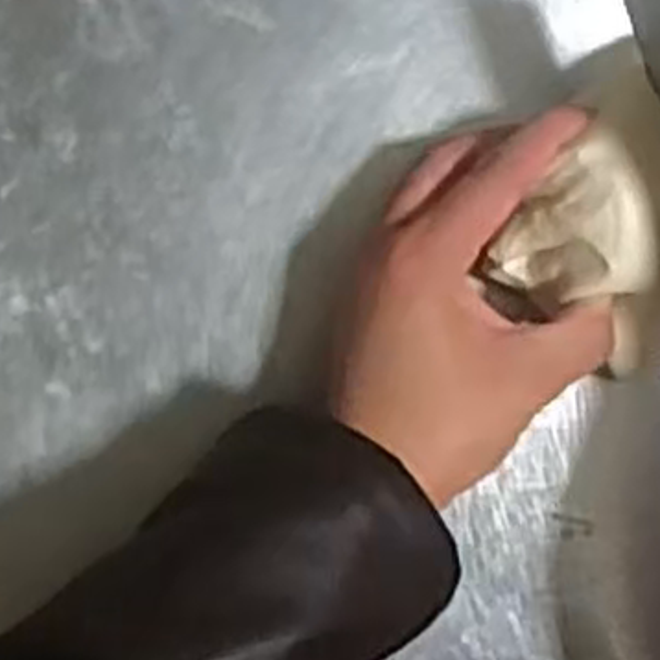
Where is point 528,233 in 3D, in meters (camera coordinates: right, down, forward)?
(0.069, -0.034, 0.467)

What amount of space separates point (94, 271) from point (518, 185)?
0.166 meters

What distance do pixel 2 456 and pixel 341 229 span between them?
152 millimetres

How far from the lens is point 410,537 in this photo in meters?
0.425

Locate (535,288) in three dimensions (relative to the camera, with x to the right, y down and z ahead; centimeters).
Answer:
(7.4, -1.5, 48.5)

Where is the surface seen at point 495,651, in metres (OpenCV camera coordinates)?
(0.062, 0.118, 0.520)

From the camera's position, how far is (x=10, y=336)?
51.5 centimetres

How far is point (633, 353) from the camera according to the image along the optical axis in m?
0.481

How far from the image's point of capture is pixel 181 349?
20.25 inches

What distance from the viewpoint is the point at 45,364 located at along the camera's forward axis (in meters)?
0.516

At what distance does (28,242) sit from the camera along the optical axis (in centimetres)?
51.2

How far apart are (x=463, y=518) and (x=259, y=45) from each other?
0.196 meters

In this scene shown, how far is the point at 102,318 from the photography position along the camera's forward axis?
514mm

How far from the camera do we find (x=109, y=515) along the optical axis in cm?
52.0

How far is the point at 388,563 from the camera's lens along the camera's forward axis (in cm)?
42.2

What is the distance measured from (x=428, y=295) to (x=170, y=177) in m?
0.125
